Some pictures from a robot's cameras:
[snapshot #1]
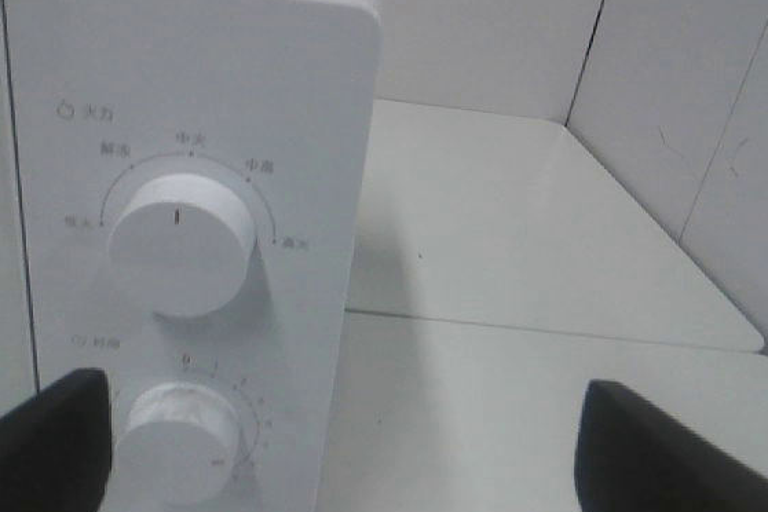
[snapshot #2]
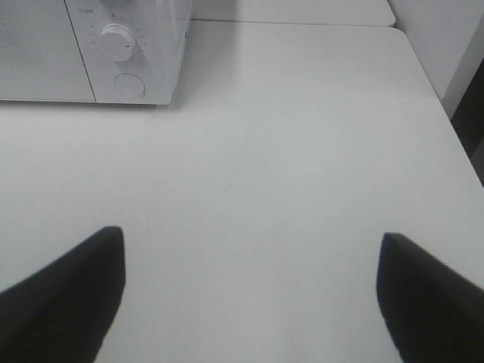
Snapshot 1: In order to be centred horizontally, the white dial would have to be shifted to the right.
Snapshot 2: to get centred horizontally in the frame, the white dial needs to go right.
